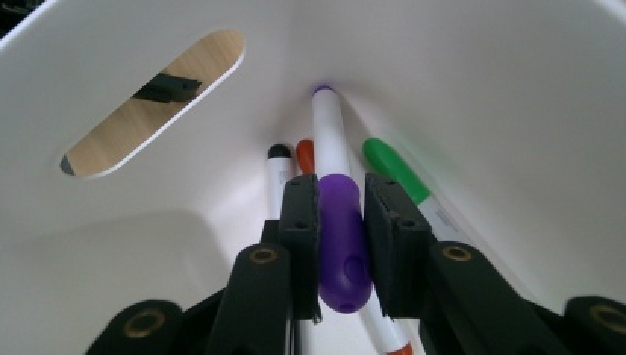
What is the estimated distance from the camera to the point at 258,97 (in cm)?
16.3

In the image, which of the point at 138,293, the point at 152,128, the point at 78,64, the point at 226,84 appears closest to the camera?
the point at 78,64

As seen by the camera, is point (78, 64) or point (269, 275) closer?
point (269, 275)

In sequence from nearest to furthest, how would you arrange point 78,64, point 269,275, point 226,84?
point 269,275 < point 78,64 < point 226,84

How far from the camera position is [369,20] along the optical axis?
134mm

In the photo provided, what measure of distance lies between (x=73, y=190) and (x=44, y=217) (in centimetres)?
1.4

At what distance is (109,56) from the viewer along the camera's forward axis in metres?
0.10

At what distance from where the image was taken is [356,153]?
0.20 m

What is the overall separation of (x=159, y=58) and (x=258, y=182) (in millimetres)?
112

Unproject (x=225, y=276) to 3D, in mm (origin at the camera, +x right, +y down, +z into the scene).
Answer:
(-55, 63, 207)

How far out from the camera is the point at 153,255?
0.18 m

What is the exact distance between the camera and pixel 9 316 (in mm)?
113

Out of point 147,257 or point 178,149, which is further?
point 147,257

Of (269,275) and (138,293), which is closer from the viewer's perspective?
(269,275)

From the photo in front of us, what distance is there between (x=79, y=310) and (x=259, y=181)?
0.364ft

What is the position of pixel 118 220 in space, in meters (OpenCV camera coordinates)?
(-0.096, 0.022, 0.163)

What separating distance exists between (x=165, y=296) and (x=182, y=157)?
82mm

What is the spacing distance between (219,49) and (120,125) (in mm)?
92

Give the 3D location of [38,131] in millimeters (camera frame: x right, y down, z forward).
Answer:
(-84, -14, 100)

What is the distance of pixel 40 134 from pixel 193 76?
153 millimetres

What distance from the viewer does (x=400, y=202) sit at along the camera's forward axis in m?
0.09

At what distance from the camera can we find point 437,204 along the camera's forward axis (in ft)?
0.60

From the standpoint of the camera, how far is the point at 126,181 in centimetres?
14.7
